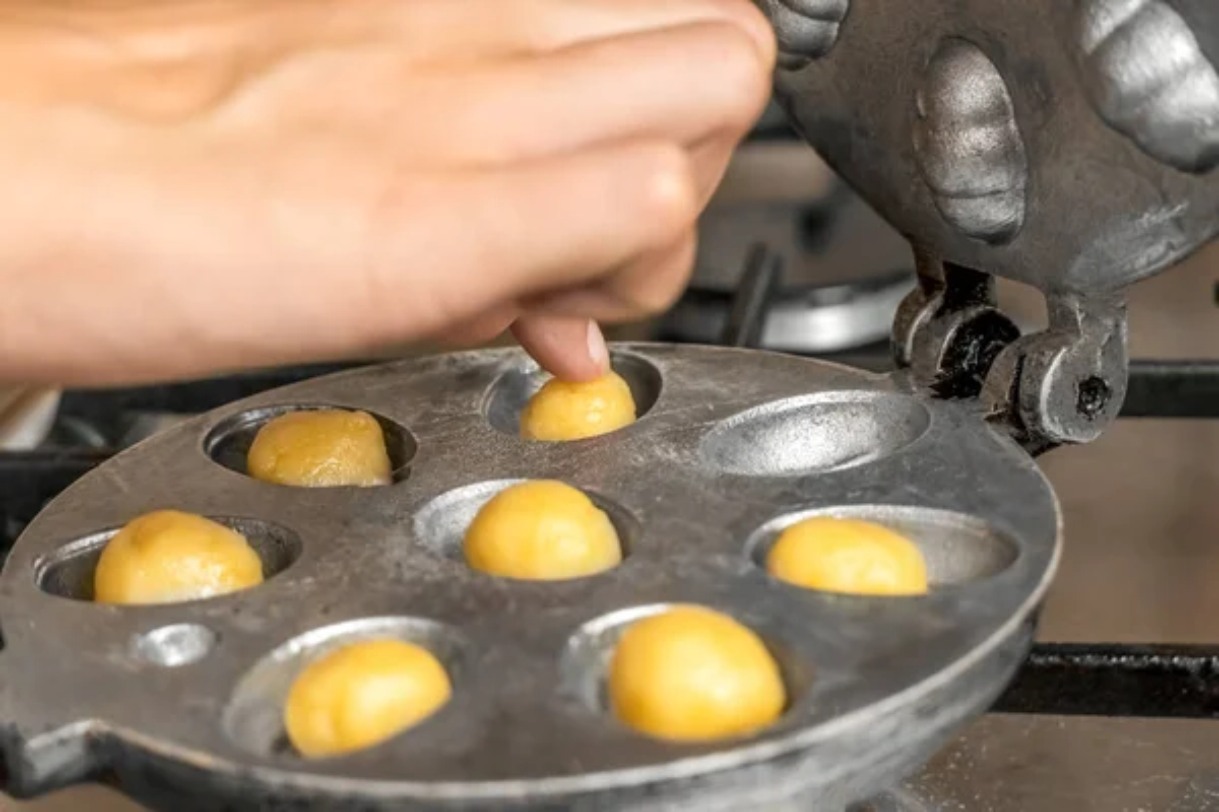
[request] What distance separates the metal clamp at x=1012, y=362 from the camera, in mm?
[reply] 446
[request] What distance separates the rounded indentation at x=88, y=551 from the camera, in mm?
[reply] 426
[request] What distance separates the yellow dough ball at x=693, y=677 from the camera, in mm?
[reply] 375
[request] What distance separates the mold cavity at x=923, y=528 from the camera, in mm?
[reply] 422
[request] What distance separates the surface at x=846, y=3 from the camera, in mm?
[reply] 470
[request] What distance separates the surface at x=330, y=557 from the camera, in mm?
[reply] 413
